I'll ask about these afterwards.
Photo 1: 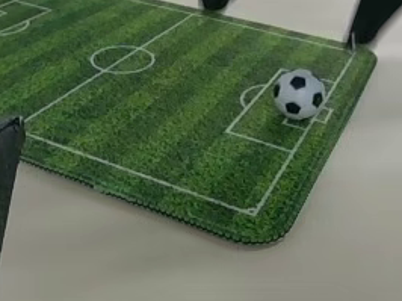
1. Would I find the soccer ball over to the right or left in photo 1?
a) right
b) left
a
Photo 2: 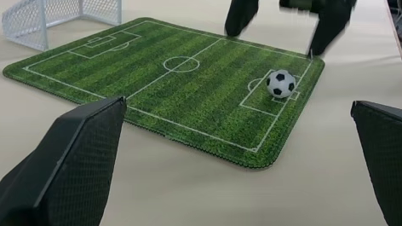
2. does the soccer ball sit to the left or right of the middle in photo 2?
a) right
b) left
a
